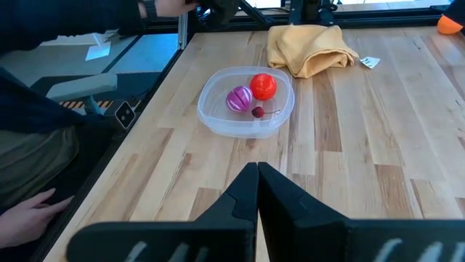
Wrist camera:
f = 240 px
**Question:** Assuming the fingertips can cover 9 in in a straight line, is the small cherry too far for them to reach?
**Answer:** yes

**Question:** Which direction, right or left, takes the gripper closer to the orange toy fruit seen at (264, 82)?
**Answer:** right

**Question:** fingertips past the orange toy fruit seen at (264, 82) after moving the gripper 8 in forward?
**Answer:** no

